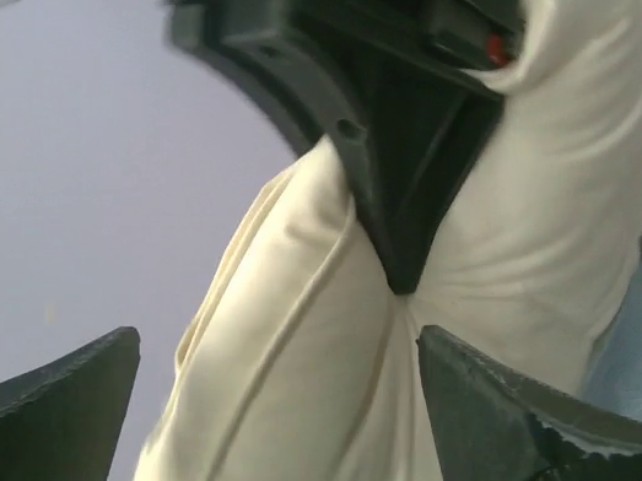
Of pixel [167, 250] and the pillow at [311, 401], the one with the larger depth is pixel [167, 250].
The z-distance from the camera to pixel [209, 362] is 14.3 cm.
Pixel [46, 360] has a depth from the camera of 53.5 cm.
